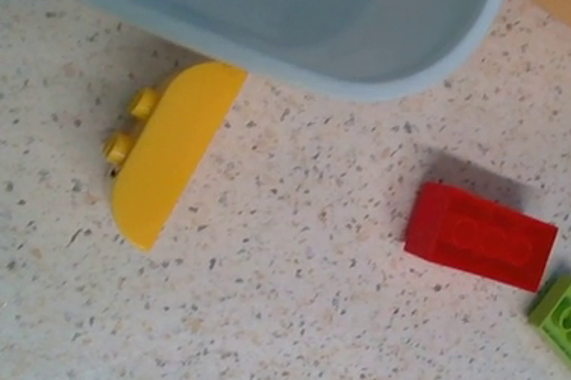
After the wrist spins the camera 360 degrees about its viewing axis, where does the small red plastic brick @ (458, 230) appear, right or left?
right
The small red plastic brick @ (458, 230) would fall on which page of a book spread, right or left, if the image is printed as-is?
right
